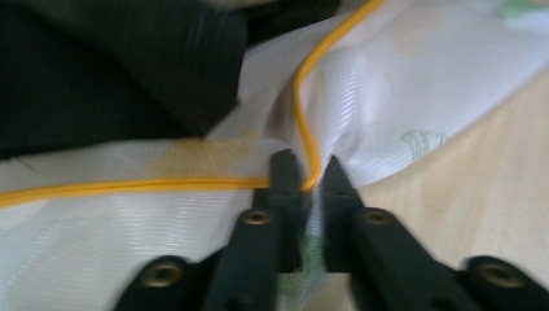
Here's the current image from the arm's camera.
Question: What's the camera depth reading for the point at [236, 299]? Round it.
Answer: 2 in

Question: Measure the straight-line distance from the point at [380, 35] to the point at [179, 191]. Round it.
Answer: 6 in

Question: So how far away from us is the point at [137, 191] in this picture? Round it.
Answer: 5 in

